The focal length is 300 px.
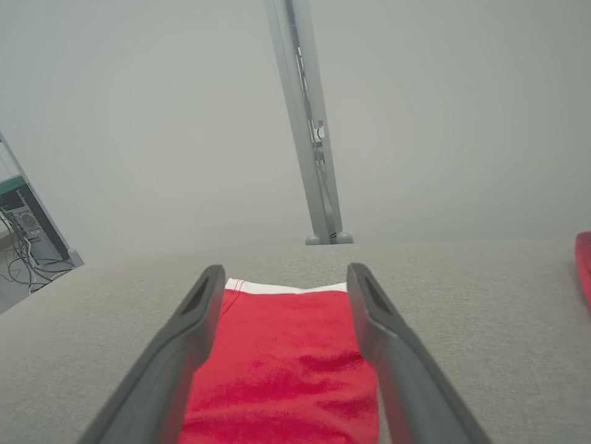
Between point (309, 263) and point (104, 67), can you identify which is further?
point (104, 67)

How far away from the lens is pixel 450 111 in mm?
532

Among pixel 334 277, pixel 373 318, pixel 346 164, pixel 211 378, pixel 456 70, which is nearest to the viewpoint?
pixel 373 318

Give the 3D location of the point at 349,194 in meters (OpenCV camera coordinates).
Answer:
(0.118, -0.059, 0.669)

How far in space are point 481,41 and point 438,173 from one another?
8.75 inches

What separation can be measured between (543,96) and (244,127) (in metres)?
0.534

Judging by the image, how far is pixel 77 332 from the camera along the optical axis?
0.378m

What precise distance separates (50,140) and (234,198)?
0.553m

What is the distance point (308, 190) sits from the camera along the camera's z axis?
26.98 inches

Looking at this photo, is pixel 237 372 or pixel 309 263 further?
pixel 309 263

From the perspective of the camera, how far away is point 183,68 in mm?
628

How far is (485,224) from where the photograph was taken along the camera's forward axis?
60.1 centimetres

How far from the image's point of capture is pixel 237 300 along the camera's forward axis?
0.269 metres

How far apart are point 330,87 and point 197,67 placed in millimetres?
281

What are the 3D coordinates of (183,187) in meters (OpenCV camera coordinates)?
(-0.287, -0.089, 0.763)

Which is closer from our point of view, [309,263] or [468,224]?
[309,263]

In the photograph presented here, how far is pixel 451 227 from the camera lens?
0.626m

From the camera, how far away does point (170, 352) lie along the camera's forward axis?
7.1 centimetres

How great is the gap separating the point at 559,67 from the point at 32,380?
0.814 meters

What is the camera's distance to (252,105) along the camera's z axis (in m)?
0.629

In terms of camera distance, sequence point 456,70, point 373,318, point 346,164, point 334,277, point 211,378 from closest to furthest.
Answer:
point 373,318, point 211,378, point 334,277, point 456,70, point 346,164

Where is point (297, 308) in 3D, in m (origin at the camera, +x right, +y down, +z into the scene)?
(0.001, 0.069, 0.241)

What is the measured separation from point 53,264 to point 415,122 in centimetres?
146.2
